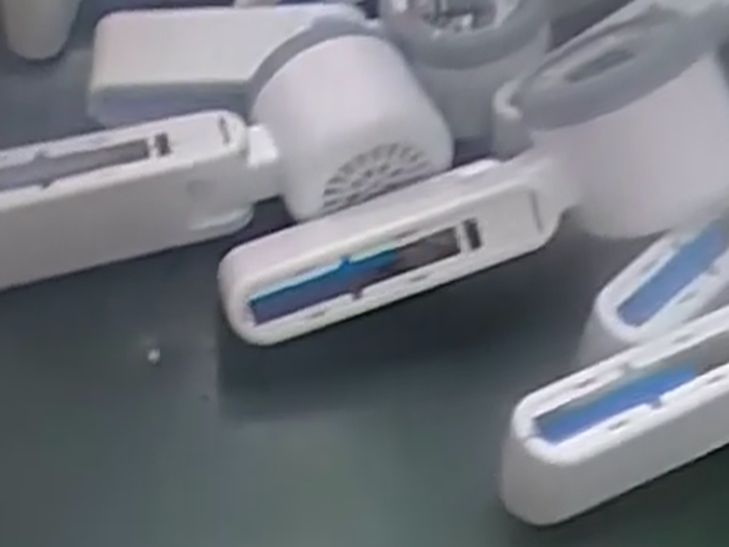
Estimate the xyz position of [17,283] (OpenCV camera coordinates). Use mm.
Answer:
(-115, 3, 386)

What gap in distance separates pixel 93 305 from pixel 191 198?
1.91 inches

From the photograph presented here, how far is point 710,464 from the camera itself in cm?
36.0

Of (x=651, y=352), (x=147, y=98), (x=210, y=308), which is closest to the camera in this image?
(x=651, y=352)

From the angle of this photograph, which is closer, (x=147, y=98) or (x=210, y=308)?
(x=210, y=308)

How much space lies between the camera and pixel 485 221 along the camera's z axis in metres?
0.359

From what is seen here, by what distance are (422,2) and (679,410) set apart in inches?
6.78

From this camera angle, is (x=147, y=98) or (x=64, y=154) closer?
(x=64, y=154)

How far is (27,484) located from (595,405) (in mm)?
165

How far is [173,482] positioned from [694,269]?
0.167 m

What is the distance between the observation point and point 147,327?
0.379m

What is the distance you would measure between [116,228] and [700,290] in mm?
180

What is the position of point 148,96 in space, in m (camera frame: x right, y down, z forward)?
(-0.080, -0.065, 0.432)

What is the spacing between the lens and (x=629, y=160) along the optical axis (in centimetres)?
36.7

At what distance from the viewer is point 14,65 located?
0.457m

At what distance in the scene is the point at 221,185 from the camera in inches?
15.00

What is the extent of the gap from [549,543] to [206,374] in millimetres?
115

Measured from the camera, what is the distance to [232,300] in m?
0.353

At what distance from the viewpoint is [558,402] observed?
33.0cm

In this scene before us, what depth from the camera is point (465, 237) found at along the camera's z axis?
0.359m

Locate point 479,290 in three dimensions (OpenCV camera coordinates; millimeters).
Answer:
(35, 5, 370)

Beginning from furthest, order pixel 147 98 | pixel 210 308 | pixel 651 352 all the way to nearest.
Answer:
pixel 147 98, pixel 210 308, pixel 651 352

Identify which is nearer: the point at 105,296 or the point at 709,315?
the point at 709,315
